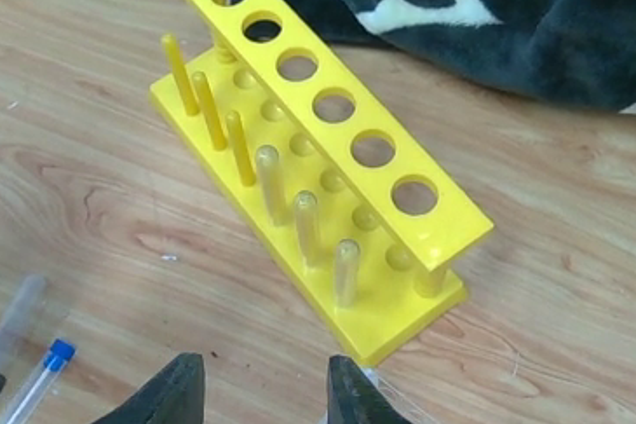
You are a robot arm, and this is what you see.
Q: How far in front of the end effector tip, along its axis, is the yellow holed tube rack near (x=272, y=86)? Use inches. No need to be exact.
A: 9 inches.
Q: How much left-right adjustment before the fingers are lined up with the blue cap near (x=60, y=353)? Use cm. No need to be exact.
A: Left 13 centimeters.
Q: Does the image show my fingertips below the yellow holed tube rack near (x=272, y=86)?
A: Yes.
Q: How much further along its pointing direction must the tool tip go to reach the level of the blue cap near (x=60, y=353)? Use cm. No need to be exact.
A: 14 centimeters.
